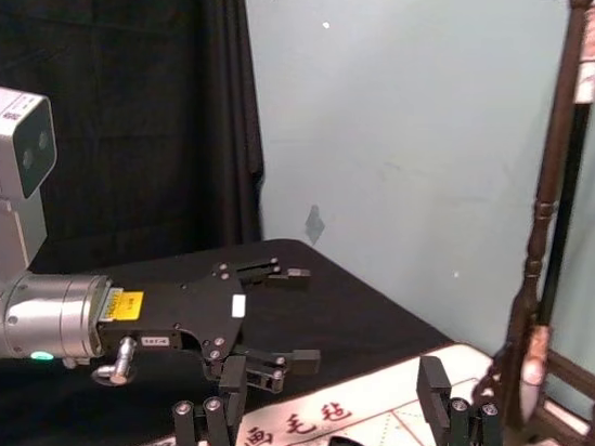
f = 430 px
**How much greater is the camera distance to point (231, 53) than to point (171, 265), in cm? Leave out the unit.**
16.5

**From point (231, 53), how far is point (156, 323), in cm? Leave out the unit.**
65.0

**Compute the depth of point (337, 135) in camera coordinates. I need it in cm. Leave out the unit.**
64.7

